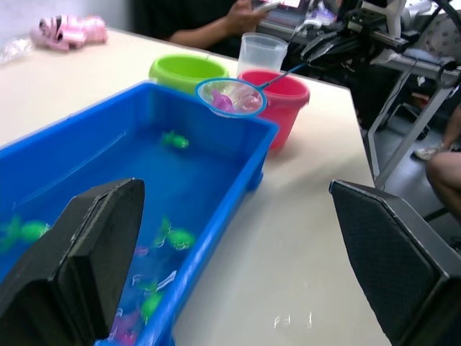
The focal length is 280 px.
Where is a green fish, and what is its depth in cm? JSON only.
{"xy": [170, 138], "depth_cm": 40.9}
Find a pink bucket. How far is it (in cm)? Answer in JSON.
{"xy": [284, 108], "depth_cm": 41.6}
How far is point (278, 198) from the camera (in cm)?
37.7
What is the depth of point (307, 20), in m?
1.129
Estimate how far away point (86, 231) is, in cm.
6.1
